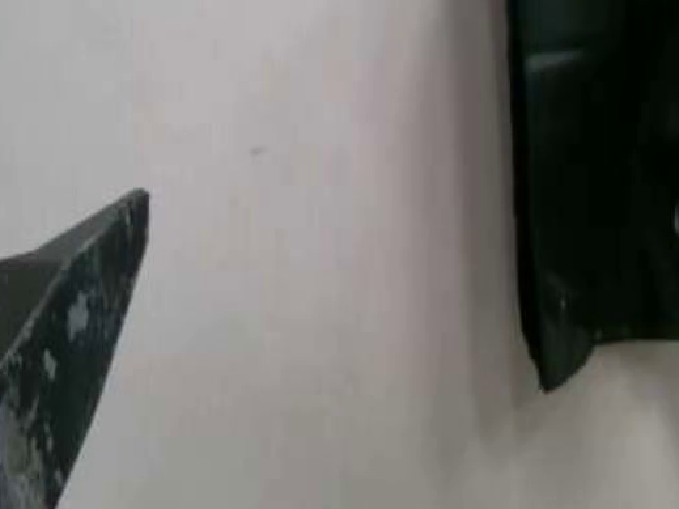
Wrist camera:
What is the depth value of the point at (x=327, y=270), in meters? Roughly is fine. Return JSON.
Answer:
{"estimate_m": 0.50}
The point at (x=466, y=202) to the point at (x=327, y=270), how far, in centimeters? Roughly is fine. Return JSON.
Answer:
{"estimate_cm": 11}
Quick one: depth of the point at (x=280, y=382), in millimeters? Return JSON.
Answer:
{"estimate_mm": 516}
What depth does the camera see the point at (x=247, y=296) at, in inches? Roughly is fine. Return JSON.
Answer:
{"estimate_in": 20}
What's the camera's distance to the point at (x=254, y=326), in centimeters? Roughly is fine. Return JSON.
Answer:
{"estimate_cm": 51}
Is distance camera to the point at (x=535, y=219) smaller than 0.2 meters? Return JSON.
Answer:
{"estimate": false}
